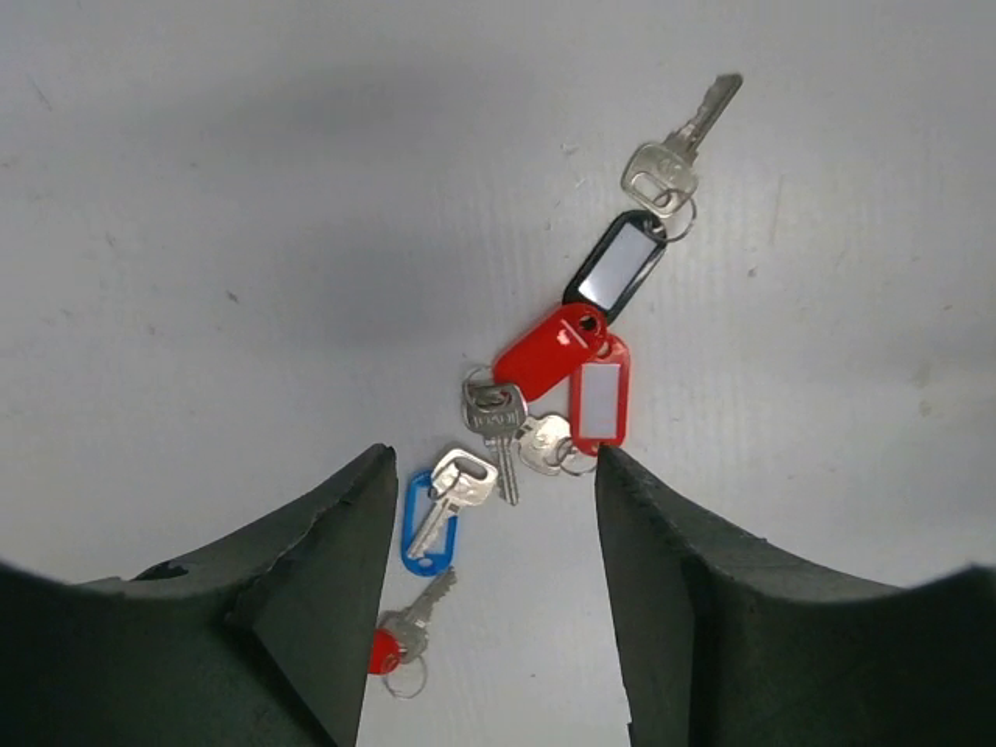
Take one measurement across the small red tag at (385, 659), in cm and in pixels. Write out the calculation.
Physical size ≈ 2.0 cm
Opposite edges: (383, 675), (391, 633)
Size in pixels = √((391 - 383)² + (675 - 633)²) = 43 px
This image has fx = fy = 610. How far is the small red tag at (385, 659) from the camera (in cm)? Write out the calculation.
Depth = focal length × physical size / size in pixels = 610 × 2.0 / 43 = 28.4 cm
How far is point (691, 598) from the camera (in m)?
0.071
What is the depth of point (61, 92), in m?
0.211
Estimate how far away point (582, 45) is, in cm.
20.6
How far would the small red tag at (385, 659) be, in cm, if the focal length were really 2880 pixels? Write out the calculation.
Depth = focal length × physical size / size in pixels = 2880 × 2.0 / 43 = 134.0 cm
